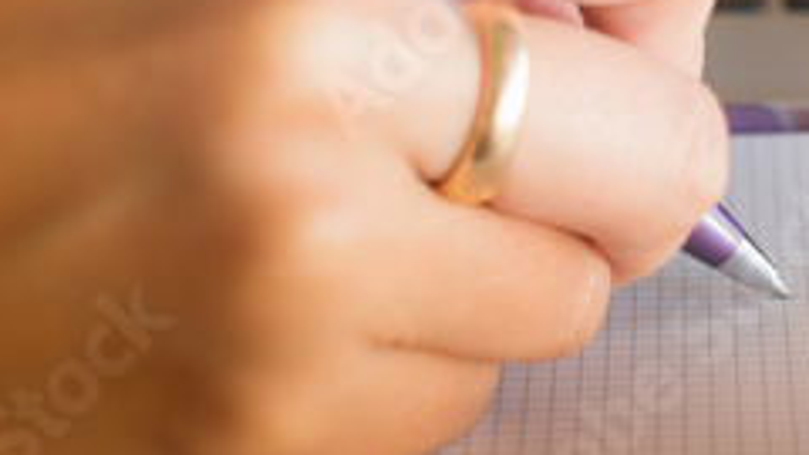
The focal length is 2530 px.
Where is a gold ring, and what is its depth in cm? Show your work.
Pixel: (490, 106)
Endpoints: (476, 203), (507, 5)
Span in pixels = √((507 - 476)² + (203 - 5)²) = 200 px
Real span ≈ 2.1 cm
Depth = focal length · real span / span in pixels = 2530 · 2.1 / 200 = 26.6 cm
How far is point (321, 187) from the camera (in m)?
0.250
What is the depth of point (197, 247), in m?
0.251
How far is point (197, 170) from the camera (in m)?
0.249
